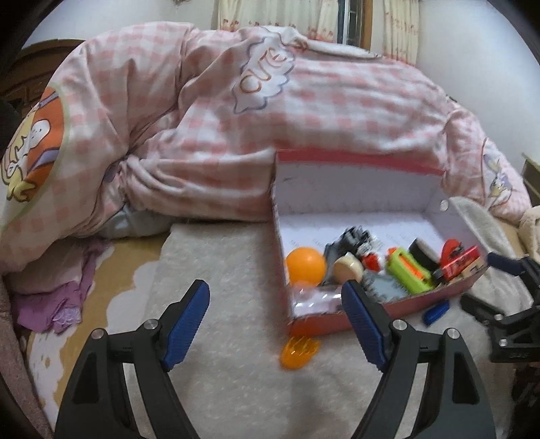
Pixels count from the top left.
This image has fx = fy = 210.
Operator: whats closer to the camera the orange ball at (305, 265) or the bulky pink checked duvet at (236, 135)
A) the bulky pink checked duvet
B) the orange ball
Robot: B
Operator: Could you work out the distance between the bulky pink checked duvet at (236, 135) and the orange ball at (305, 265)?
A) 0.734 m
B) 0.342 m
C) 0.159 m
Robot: C
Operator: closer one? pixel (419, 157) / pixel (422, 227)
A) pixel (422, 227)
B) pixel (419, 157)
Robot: B
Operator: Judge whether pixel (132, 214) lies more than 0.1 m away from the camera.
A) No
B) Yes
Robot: B
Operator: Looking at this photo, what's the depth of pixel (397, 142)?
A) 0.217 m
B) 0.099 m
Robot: A
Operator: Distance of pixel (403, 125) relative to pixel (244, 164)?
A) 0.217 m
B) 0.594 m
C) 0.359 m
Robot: A
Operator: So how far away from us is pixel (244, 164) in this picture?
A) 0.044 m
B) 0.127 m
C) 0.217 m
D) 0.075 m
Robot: C
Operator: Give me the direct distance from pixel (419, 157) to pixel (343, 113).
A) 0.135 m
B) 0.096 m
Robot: A
